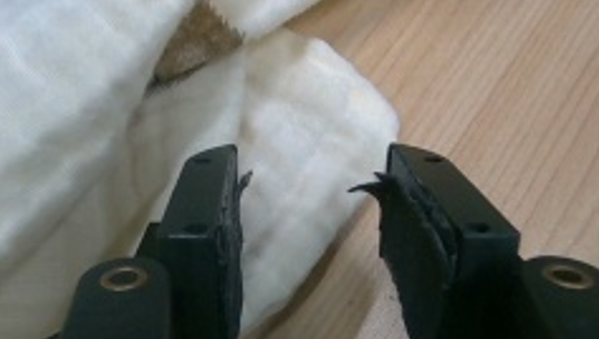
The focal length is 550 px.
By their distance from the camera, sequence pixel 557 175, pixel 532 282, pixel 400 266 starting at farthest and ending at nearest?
1. pixel 557 175
2. pixel 400 266
3. pixel 532 282

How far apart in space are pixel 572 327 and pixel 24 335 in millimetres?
80

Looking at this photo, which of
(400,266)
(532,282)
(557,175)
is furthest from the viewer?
(557,175)

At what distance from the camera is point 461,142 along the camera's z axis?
0.131 m

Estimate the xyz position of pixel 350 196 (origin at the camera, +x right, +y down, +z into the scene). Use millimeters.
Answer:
(11, 6, 119)

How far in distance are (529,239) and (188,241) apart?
3.32 inches

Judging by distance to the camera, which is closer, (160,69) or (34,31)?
(34,31)

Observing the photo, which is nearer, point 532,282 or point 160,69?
point 532,282

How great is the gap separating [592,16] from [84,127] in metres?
0.141

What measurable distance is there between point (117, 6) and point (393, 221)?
0.060 m

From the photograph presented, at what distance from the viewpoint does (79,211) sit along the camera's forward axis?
0.328 ft

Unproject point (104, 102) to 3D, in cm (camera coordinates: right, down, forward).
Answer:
(-3.3, -1.1, 9.2)

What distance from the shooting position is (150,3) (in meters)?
0.095

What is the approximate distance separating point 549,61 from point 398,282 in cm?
8.6

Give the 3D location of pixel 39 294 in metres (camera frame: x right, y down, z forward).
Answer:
(-0.043, 0.021, 0.088)

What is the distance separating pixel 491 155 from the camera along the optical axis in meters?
0.132

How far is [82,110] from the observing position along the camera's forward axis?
0.090 m

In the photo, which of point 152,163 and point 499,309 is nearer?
point 499,309

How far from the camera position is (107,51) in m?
0.092

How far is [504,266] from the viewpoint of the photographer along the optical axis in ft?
0.242

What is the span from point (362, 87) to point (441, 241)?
0.060 metres

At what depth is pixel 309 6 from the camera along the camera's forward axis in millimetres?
129

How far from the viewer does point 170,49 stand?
0.107 meters
